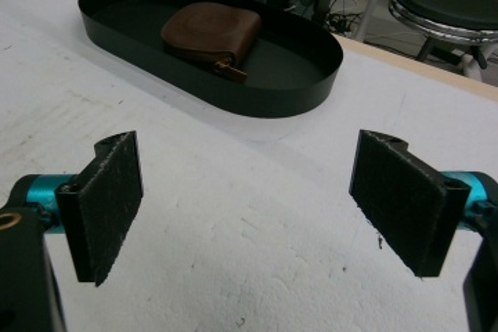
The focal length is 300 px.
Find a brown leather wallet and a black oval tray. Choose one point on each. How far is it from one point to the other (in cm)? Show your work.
Brown leather wallet: pixel (209, 32), depth ~ 28.3 cm
Black oval tray: pixel (292, 60), depth ~ 32.1 cm
Offset across the image ~ 8.8 cm
Depth offset = 32.1 - 28.3 = 3.8 cm
Straight-line distance = sqrt(offset across the image**2 + depth offset**2) = sqrt(8.8**2 + 3.8**2) = 9.6 cm
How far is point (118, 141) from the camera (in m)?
0.096
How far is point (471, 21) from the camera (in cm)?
74.4
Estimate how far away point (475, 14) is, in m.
0.763
